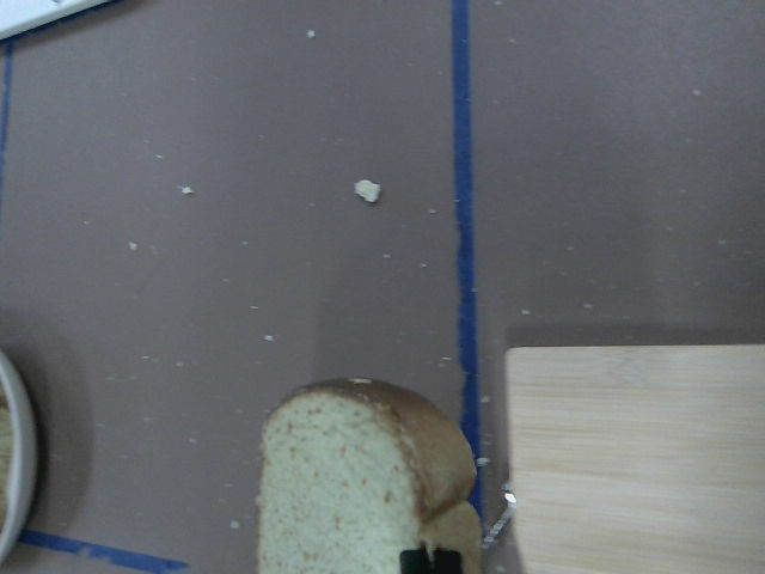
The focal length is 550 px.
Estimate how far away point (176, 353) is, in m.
0.361
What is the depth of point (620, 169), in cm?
26.0
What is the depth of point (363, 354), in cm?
30.5
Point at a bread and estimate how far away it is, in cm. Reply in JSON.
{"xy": [367, 469], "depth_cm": 16.3}
